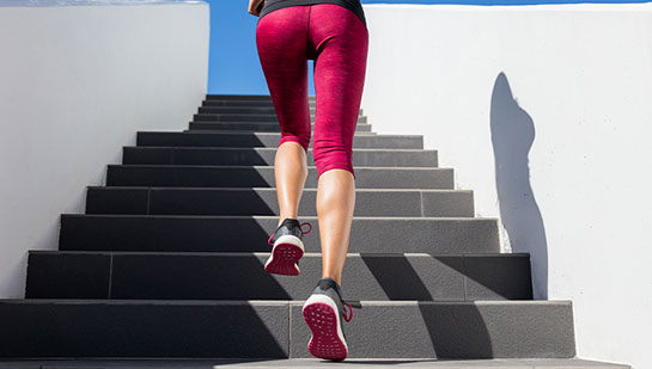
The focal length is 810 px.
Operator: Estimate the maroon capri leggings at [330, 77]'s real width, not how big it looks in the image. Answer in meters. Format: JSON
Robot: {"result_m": 0.322}
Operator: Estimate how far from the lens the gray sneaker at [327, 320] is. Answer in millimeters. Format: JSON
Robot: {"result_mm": 2290}
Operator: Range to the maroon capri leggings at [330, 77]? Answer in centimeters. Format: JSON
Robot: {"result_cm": 259.6}
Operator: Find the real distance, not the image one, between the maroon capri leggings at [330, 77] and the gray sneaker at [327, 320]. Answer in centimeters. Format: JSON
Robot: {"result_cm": 79.0}
